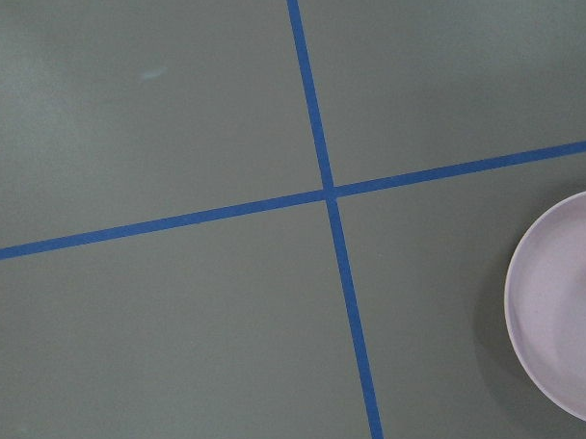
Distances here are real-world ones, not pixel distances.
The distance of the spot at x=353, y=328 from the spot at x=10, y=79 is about 0.400 m.
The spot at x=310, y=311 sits 0.399 m from the camera.
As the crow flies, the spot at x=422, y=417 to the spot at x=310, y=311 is 0.133 m.
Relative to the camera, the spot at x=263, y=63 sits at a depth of 0.425 m.
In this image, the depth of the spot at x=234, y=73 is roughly 0.424 m.
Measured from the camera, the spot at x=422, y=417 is 0.387 m away.
